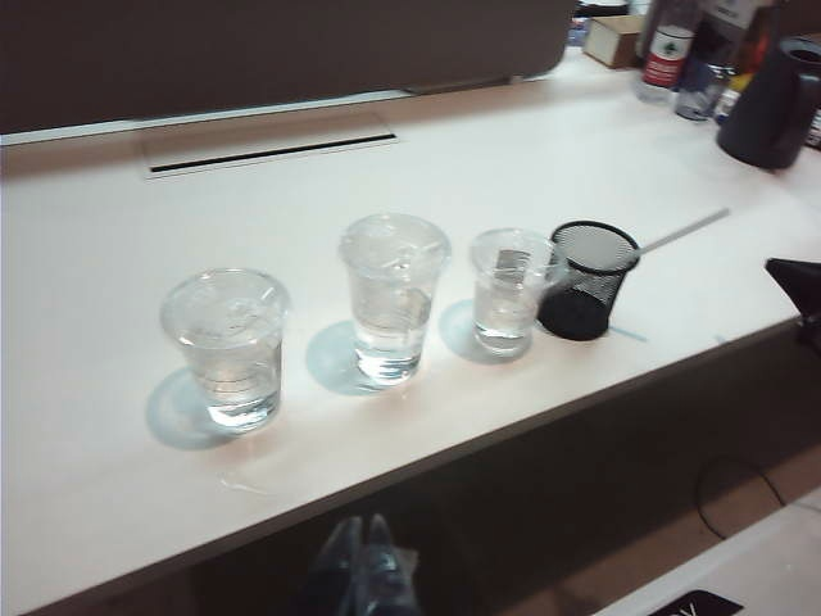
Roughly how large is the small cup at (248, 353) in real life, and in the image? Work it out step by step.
Physical size ~ 13.7 cm
Edge pixels: (204, 272), (277, 407)
Apparent size = sqrt((277 - 204)**2 + (407 - 272)**2) = 153 px
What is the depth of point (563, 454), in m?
1.391
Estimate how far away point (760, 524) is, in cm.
49.8
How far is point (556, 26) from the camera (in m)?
1.106
